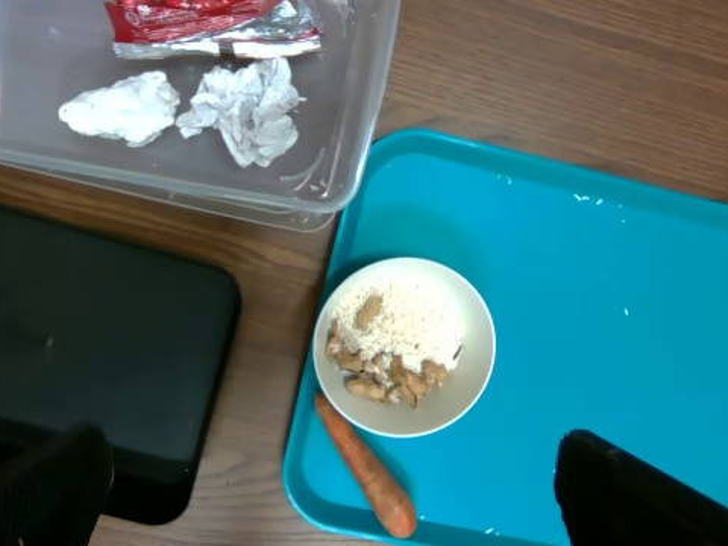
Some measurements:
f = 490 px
Suppose the orange carrot near (389, 499) is rotated so it points at the red-and-silver foil wrapper near (251, 29). Does it then point left or right in the camera's view?
(a) left
(b) right
(a)
Cropping steadily from the left border, which object starts losing pixels first: the red-and-silver foil wrapper near (251, 29) or the orange carrot near (389, 499)?
(a) the red-and-silver foil wrapper
(b) the orange carrot
(a)
